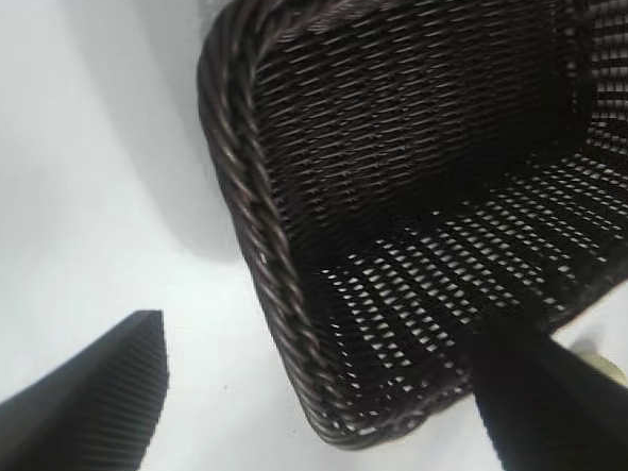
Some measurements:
Question: farther from camera: the spot at [92, 191] or the spot at [531, 34]? Answer in a sentence.
Answer: The spot at [531, 34] is farther.

Question: What's the camera's distance to the spot at [278, 335]? Answer in a sentence.
Answer: That's 202 millimetres.

Question: I want to know how far the spot at [196, 188] is from the camera. Tell me briefly.
Answer: 288 millimetres or so.

Question: How far back from the lens is the spot at [243, 43]? Tell me briefly.
Answer: 165 millimetres from the camera.

Question: Could you estimate how far the spot at [107, 81] is from the camera? Answer in a sentence.
Answer: It's about 254 millimetres away.

Question: What's the distance to the spot at [340, 421] from the camera position? Answer in a sentence.
Answer: The camera is 231 millimetres from the spot at [340, 421].

Question: The spot at [92, 191] is how far from the spot at [531, 34]? Tell me briefly.
Answer: Straight line: 272 millimetres.

